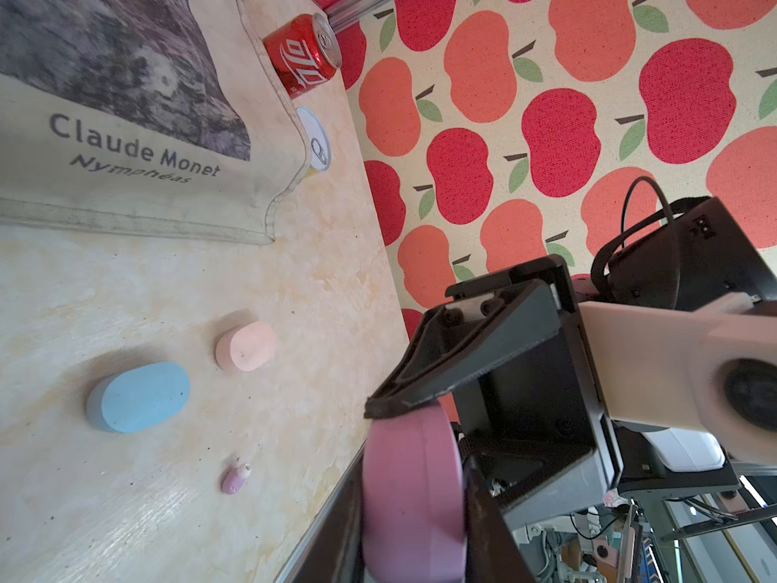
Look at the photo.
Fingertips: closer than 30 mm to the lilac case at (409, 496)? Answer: yes
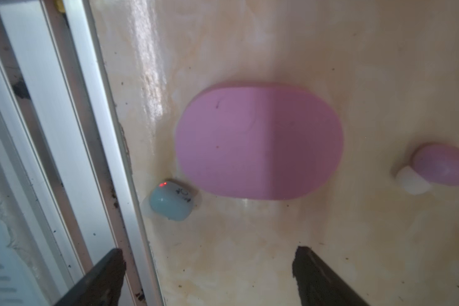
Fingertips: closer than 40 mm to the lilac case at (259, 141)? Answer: no
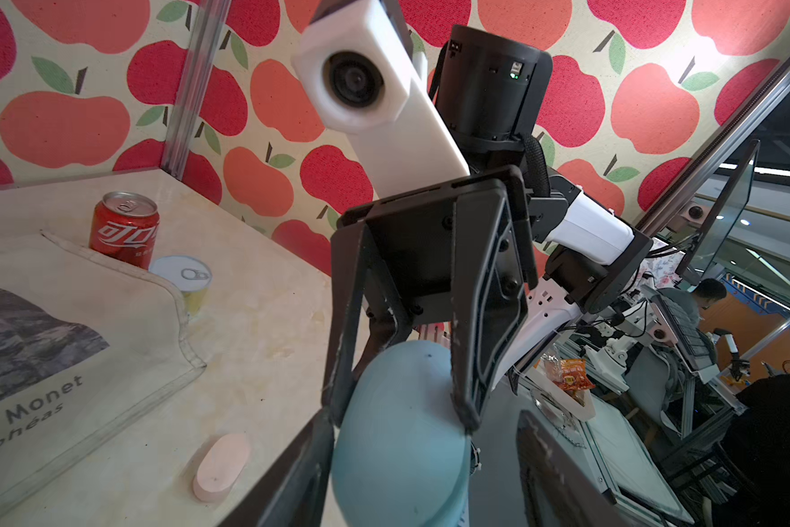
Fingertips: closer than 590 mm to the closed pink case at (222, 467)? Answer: yes
